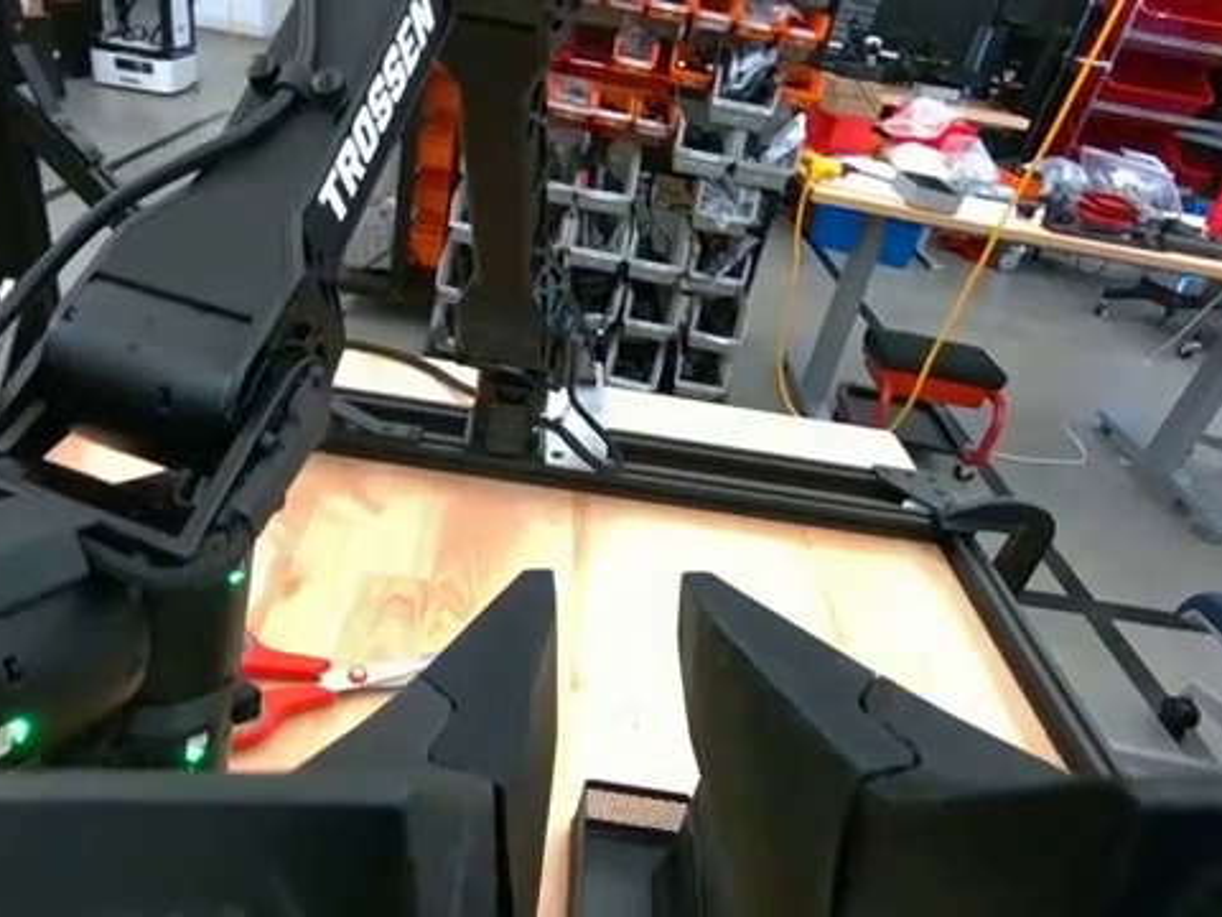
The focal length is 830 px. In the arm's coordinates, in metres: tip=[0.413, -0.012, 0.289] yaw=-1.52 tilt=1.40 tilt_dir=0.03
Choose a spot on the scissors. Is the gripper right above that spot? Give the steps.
Scissors: pixel (271, 663)
Spot straight below the gripper: below the picture
Gap right in the picture: about -0.119 m
Gap up in the picture: about 0.248 m
Picture right, in the arm's axes = (cos(yaw), sin(yaw)) = (cos(-1.52), sin(-1.52)) = (0.051, -0.999)
Picture up, in the arm's axes = (-sin(yaw), cos(yaw)) = (0.999, 0.051)
Move = gap right * picture right + gap up * picture up = -0.119 * (0.051, -0.999) + 0.248 * (0.999, 0.051) = (0.242, 0.132) m
Goal = tip + move = (0.413, -0.012) + (0.242, 0.132) = (0.655, 0.120) m
Distance to move = sqrt(0.242^2 + 0.132^2) = 0.276 m
Lined up (within 0.02 m)? 0.276 >= 0.02, so no
